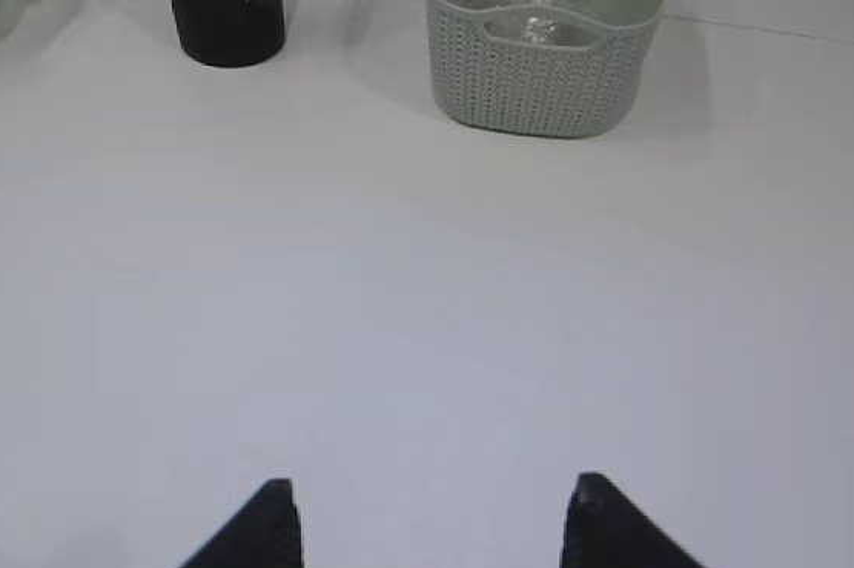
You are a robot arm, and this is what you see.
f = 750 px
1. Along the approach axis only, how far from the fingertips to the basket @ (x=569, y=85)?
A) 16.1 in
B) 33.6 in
A
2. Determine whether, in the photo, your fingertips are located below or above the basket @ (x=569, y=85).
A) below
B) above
A
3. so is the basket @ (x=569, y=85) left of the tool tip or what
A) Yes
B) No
B
